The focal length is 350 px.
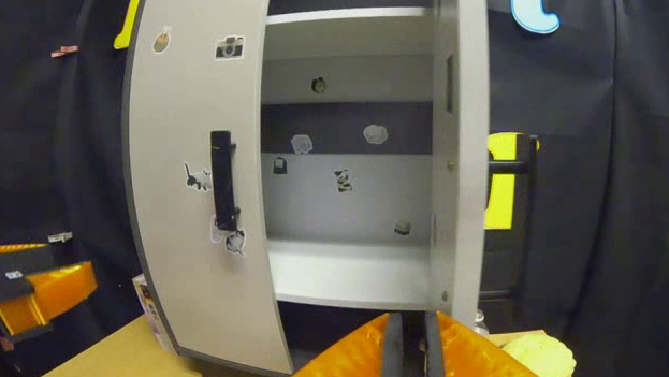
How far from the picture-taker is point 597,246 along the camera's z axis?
0.778 metres

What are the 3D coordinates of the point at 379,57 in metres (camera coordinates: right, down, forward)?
(0.084, -0.305, 0.656)

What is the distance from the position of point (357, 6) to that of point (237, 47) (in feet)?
1.213

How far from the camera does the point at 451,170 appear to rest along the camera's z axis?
178 millimetres

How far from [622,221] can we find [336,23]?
36.65 inches

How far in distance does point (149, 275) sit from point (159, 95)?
0.343m

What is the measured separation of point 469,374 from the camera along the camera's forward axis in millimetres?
86

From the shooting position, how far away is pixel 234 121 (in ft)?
1.410

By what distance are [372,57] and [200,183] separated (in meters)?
0.444

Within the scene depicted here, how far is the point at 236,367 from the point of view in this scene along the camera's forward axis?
57.1 centimetres

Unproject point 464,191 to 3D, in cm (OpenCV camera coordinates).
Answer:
(6.1, 0.2, 15.4)

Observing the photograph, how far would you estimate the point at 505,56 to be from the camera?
755mm

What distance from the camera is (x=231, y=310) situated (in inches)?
20.29

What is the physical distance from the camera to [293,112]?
72.6cm

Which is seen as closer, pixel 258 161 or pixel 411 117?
pixel 258 161

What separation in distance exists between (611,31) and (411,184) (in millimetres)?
803

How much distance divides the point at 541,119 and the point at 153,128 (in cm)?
87.4

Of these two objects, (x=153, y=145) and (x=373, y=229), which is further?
(x=373, y=229)

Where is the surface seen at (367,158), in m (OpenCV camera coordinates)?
(0.068, -0.070, 0.707)

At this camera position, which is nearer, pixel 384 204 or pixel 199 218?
pixel 199 218

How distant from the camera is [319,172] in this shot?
0.739 metres
